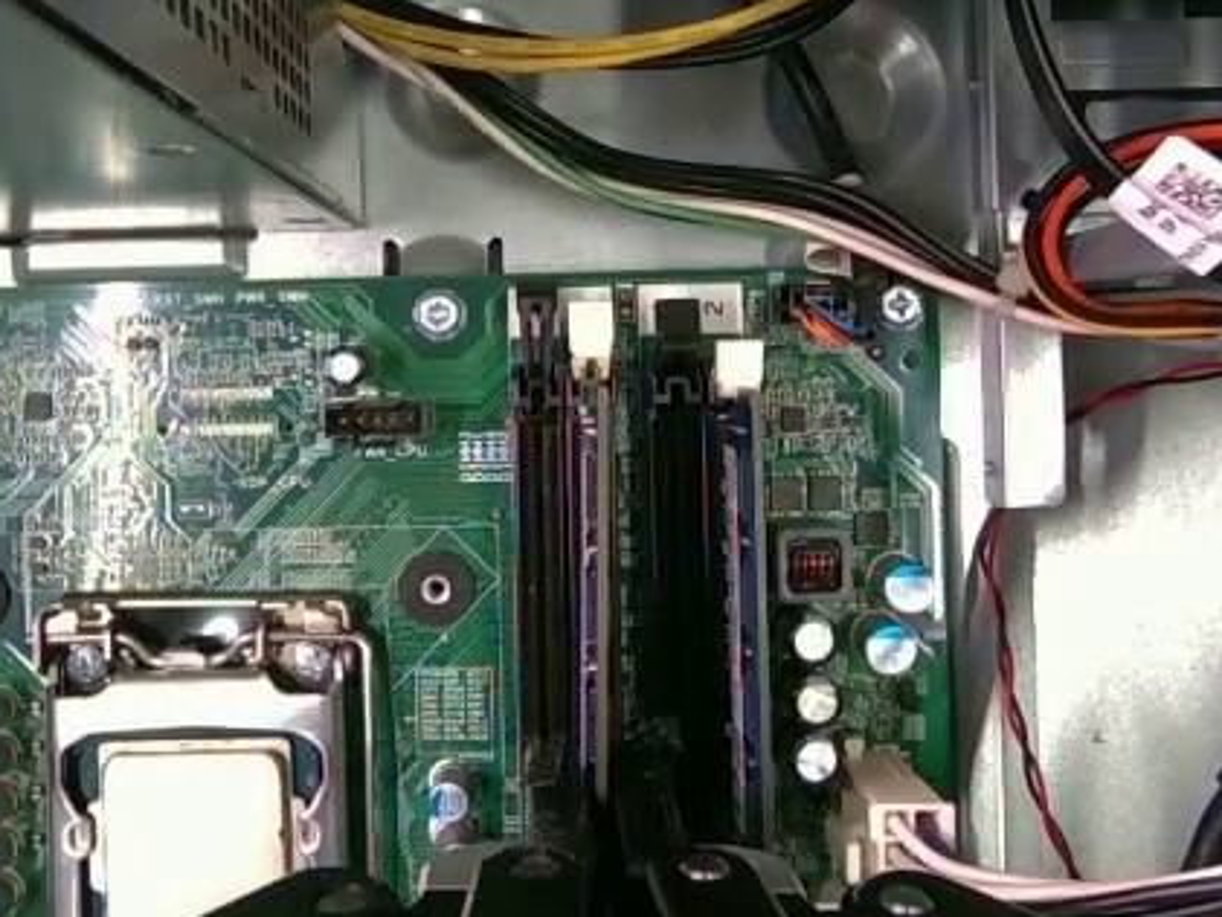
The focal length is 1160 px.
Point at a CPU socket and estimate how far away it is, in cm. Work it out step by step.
Location: (198, 831)
Edge pixels: (52, 787), (374, 769)
Apparent size = √((374 − 52)² + (787 − 769)²) = 323 px
Actual size ≈ 4.9 cm
Depth = focal length × actual size ÷ apparent size = 1160 × 4.9 ÷ 323 = 17.6 cm
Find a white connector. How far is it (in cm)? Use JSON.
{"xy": [892, 802], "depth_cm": 15.8}
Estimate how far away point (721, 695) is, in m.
0.166
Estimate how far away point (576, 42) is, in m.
0.158
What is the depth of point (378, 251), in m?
0.192
